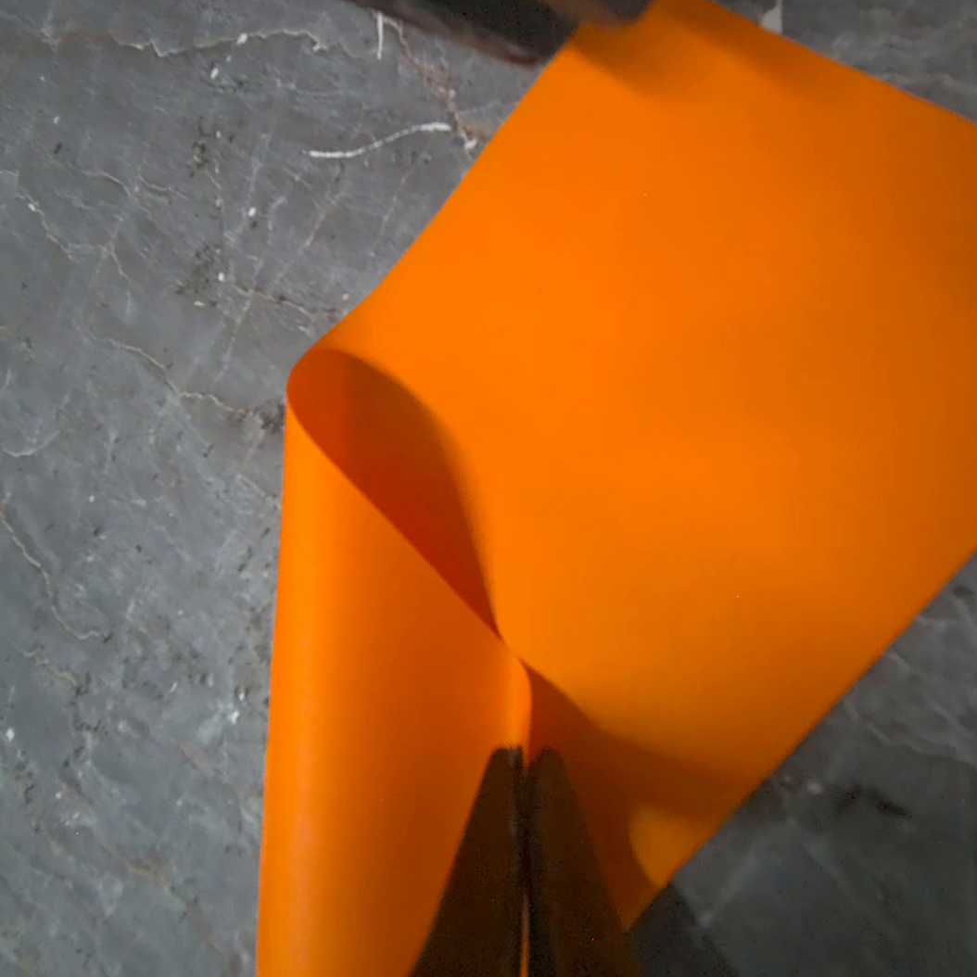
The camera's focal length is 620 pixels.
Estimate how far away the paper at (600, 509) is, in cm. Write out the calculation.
Actual size ≈ 15.7 cm
Endpoints: (259, 913), (940, 109)
Size in the image = √((940 − 259)² + (913 − 109)²) = 1054 px
Distance from the camera = focal length × actual size / size in the image = 620 × 15.7 / 1054 = 9.2 cm
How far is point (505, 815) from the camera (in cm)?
7.7
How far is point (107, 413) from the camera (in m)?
0.140
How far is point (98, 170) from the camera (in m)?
0.153
